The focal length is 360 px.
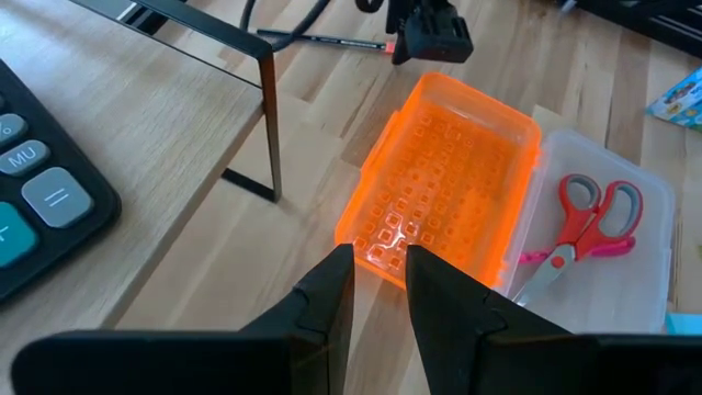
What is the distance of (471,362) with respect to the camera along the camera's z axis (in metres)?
0.061

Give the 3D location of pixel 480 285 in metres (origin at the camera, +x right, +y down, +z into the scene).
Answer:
(0.028, 0.018, 0.077)

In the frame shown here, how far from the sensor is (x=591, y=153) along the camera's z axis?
0.355m

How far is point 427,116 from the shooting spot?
0.380 metres

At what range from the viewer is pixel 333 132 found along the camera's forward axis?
36.1 centimetres

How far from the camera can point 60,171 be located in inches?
5.40

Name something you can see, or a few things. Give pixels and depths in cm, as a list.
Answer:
- pink pen (535, 256): 32.2 cm

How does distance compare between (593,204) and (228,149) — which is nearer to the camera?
(228,149)

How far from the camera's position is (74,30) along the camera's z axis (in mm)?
186

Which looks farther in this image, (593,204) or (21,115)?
(593,204)

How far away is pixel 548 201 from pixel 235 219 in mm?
304

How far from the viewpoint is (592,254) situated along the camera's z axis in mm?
330

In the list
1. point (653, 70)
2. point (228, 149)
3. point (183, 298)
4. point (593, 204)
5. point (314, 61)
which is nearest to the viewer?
point (228, 149)

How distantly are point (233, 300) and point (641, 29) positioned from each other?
62.4 cm

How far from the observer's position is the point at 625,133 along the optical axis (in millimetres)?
415

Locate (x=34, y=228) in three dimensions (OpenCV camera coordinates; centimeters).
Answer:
(-11.9, 1.0, 13.1)

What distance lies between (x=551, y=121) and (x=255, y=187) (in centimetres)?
33.8

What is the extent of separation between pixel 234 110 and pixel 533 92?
1.229 ft
